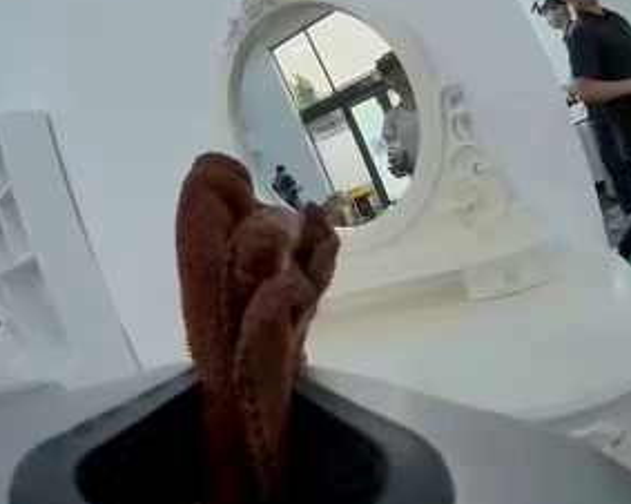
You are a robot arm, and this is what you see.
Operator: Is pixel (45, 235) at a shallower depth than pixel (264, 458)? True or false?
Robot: False.
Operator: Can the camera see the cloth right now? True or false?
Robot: True.
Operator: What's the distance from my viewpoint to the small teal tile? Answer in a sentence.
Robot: I don't see the small teal tile anywhere in the frame.
